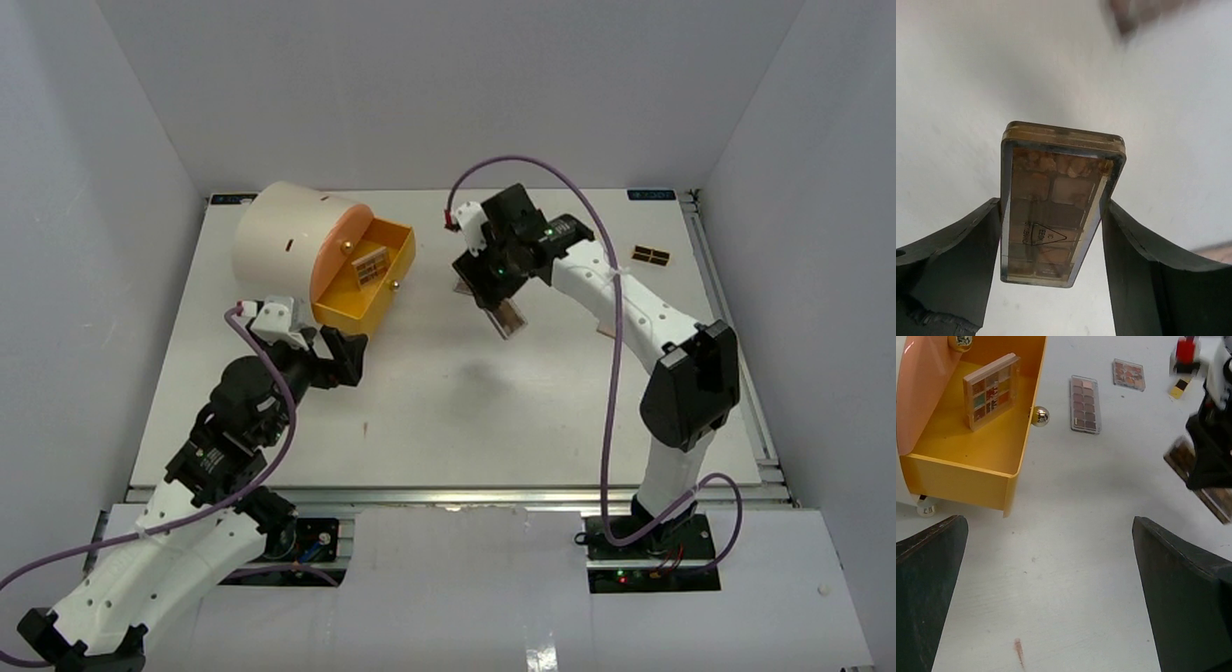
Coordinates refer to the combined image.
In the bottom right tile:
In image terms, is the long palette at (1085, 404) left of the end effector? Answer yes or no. No
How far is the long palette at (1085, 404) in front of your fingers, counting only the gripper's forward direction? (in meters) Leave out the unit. 0.39
